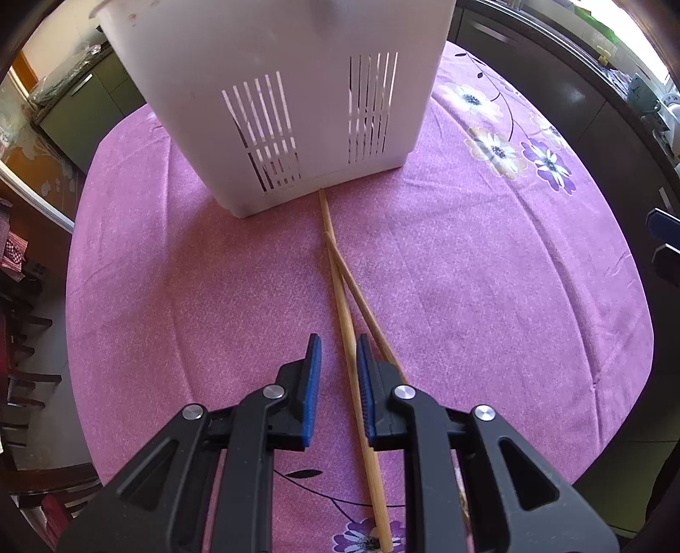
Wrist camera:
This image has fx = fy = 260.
- pixel [253, 169] depth value: 12.5 centimetres
- distance from camera to pixel [512, 356]: 13.3 centimetres
- pixel [378, 341] z distance from camera: 13.7 centimetres
- straight-line distance pixel [368, 123] to pixel [378, 341]: 11.8 centimetres
- Euclidean pixel [512, 356]–pixel [282, 388]: 13.9 centimetres
